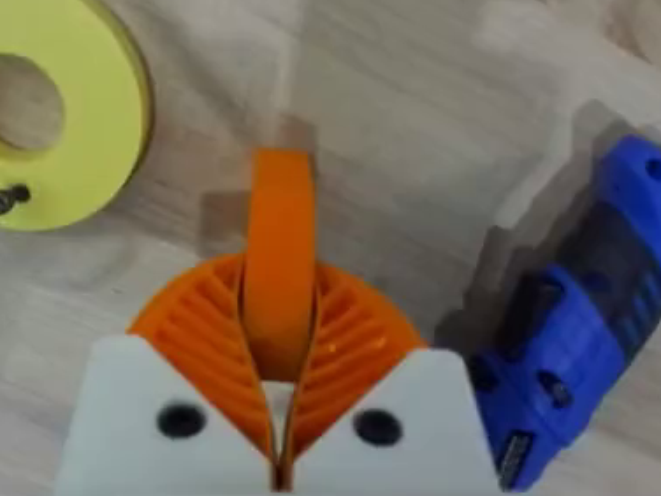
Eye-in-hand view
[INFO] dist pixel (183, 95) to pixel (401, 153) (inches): 3
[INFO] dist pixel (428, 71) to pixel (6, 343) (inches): 8
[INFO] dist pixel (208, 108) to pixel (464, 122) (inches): 4
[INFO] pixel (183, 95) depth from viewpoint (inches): 9
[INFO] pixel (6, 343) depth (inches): 10
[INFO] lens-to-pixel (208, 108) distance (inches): 9
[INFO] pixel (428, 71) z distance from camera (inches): 9
